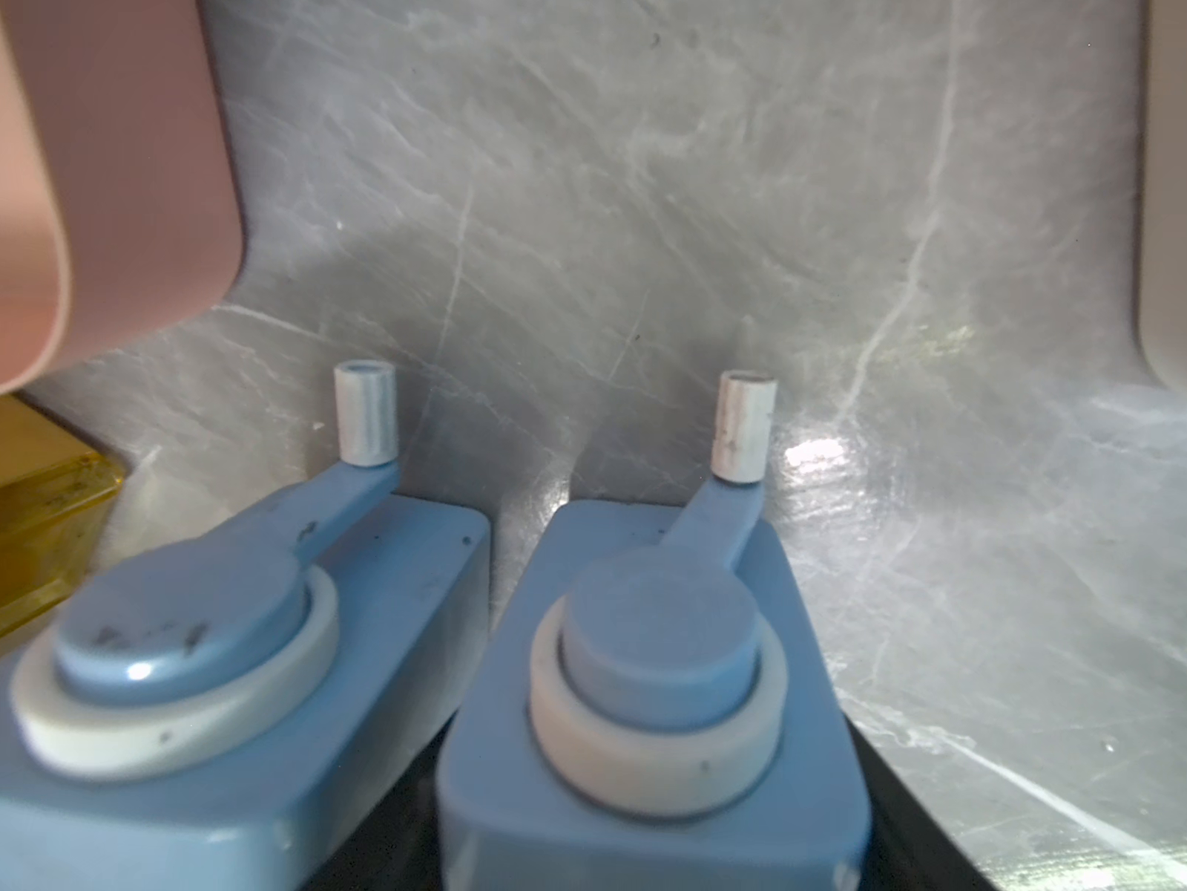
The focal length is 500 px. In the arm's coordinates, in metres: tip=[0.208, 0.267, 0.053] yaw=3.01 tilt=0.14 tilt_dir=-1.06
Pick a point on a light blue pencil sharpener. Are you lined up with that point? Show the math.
Light blue pencil sharpener: at (186, 740)
Where the gripper would land: (666, 578)
Error right in the picture ≈ -0.056 m
Error up in the picture ≈ 0.026 m (measured in the arm's xy plane; from this camera angle, the point appears below the landing spot)
Picture right, in the arm's axes = (cos(yaw), sin(yaw)) = (cos(3.01), sin(3.01)) = (-0.991, 0.131)
Picture up, in the arm's axes = (-sin(yaw), cos(yaw)) = (-0.131, -0.991)
Move = error right × picture right + error up × picture up = -0.056 × (-0.991, 0.131) + 0.026 × (-0.131, -0.991) = (0.052, -0.033) m
Goal = tip + move = (0.208, 0.267) + (0.052, -0.033) = (0.260, 0.234) m
Distance to move = √(0.052² + (-0.033)²) = 0.062 m
Lined up (within 0.02 m)? 0.062 ≥ 0.02, so no
